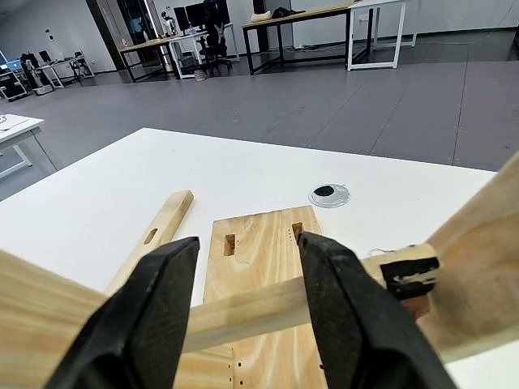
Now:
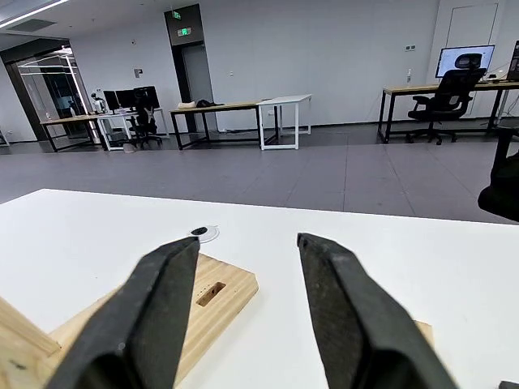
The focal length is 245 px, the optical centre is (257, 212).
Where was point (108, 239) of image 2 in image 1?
[220, 192]
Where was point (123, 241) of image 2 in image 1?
[237, 197]
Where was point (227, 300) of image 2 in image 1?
hidden
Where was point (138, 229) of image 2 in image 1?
[249, 183]
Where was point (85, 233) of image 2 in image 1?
[195, 183]
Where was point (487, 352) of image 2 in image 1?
out of view
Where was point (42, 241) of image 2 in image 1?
[155, 189]
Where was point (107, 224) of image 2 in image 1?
[214, 174]
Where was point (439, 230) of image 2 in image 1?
out of view
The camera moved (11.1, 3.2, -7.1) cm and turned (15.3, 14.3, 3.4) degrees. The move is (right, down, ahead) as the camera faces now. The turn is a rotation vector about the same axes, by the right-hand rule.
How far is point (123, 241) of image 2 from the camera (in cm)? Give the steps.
Match in image 1: (237, 197)
Lens distortion: small
With the camera's turn undone = (237, 197) rotated by (-15.3, -14.3, -3.4) degrees = (172, 268)
Shift in x = 172 - 123 = 49 px
Pixels from centre = 172 - 257 = -85 px
Depth = (focal length · move right - pixels from centre · move ahead) / shift = (245 · 11.1 - (-85) · (-7.1)) / 49 = (2719.5 - 603.5) / 49 = 2116 / 49 = 43.2 cm
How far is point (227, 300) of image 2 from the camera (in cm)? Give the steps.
Match in image 1: hidden, so can't triangulate
Depth by eye ≈ 25.8 cm
